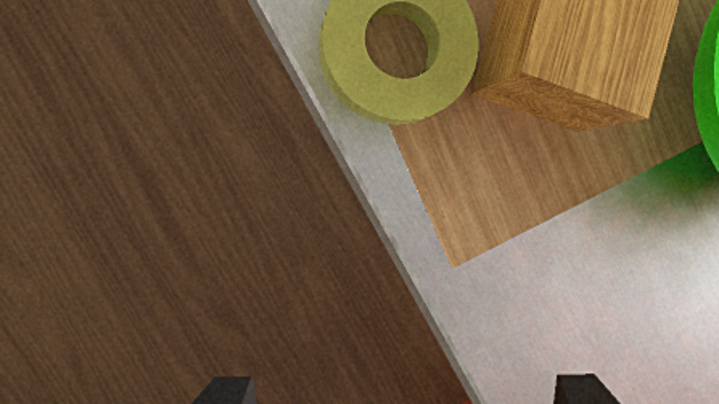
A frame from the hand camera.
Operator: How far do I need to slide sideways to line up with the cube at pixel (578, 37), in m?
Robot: 0.066 m right, approximately.
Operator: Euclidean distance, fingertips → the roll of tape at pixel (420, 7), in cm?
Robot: Around 19.5 cm to the roll of tape at pixel (420, 7).
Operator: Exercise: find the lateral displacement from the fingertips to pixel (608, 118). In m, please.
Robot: I'd say 0.085 m right.
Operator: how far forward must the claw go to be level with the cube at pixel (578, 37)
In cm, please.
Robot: Looks like 16.3 cm.
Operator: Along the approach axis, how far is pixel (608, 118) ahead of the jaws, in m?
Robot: Roughly 0.173 m.
